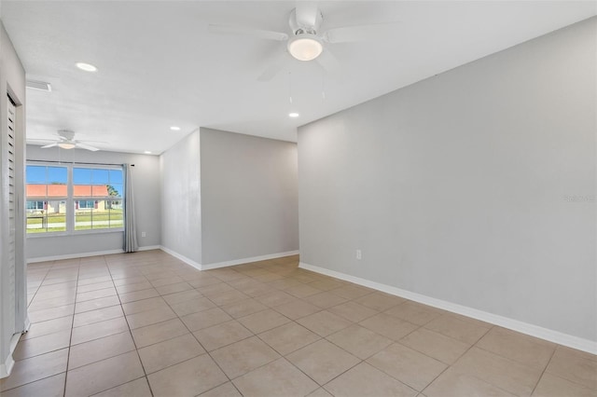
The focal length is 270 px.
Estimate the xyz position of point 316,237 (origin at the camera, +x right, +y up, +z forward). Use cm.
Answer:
(30, -64, 445)

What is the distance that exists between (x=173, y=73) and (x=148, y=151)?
15.3ft

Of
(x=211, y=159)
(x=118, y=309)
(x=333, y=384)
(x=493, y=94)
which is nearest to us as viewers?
(x=333, y=384)

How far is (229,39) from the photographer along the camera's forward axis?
2.21 m

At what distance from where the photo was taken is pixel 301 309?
2.96 metres

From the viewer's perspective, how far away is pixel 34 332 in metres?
2.53

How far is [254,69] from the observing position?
272cm

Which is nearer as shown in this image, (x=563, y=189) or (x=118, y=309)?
(x=563, y=189)

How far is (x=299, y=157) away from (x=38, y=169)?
587 centimetres

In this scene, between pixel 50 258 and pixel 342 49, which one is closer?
pixel 342 49

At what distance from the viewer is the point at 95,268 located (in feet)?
16.6

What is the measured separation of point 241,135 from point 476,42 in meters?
3.95

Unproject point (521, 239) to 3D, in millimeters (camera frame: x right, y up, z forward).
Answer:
(1967, -365, 2363)

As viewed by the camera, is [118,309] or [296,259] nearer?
[118,309]

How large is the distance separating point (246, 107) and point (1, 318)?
3154 mm

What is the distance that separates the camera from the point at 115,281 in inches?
164

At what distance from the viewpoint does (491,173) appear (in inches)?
99.7

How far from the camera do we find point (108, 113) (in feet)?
12.8

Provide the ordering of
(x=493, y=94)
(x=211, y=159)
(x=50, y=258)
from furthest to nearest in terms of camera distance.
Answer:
1. (x=50, y=258)
2. (x=211, y=159)
3. (x=493, y=94)

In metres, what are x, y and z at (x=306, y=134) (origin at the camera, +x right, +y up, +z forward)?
(0.14, 1.11, 4.67)

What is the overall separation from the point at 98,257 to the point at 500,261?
24.4 feet

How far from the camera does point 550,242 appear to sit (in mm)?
2221

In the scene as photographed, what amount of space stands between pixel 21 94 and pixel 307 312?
3.47 m
